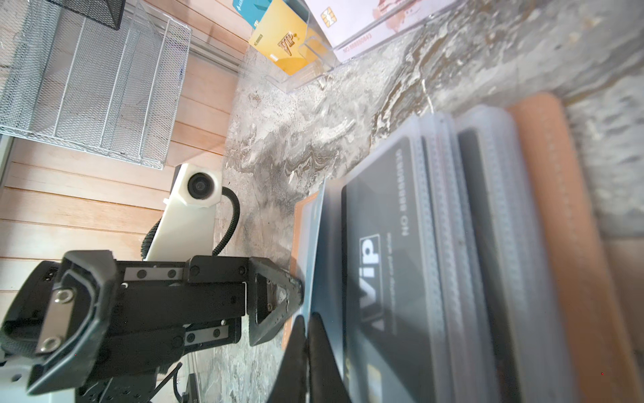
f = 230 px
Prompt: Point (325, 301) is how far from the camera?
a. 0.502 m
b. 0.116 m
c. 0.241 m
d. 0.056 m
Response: b

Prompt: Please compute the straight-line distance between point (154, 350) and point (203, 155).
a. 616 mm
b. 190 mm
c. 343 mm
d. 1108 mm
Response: a

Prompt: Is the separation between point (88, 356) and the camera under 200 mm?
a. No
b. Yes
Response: b

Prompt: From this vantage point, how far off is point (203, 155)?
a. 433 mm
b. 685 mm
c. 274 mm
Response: b

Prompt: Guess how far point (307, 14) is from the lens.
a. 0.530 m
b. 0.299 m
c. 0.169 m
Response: c

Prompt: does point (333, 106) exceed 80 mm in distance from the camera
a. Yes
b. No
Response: a

